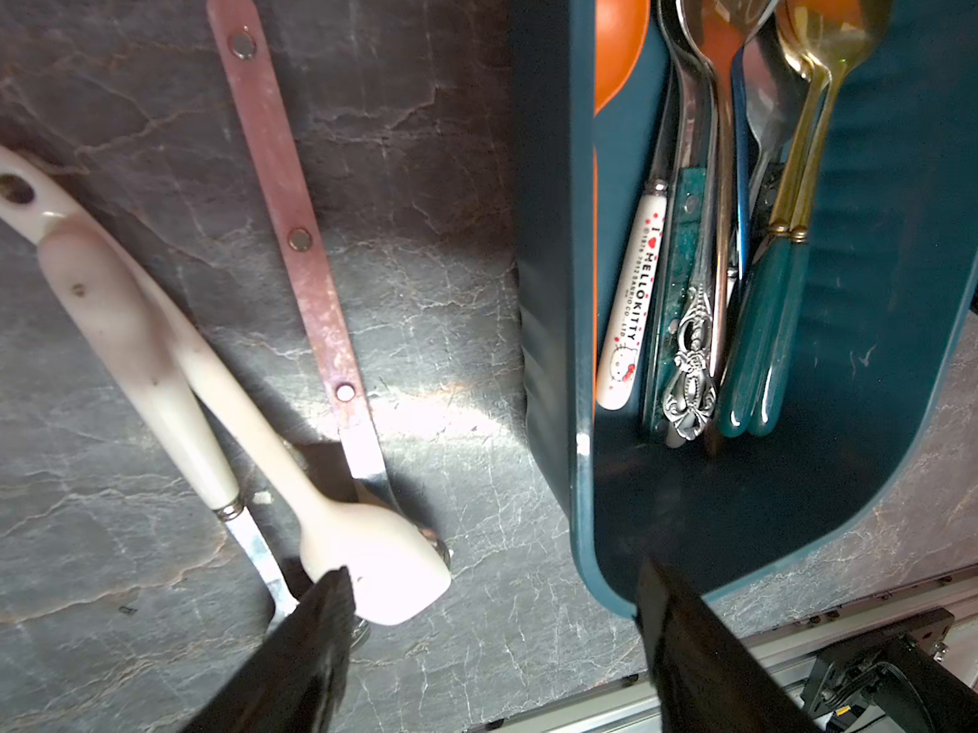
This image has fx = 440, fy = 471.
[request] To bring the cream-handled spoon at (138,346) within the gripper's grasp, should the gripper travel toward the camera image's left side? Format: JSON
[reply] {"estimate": "yes"}
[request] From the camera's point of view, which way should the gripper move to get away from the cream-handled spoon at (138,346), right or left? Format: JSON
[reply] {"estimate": "right"}
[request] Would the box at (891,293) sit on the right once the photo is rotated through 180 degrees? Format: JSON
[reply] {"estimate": "no"}
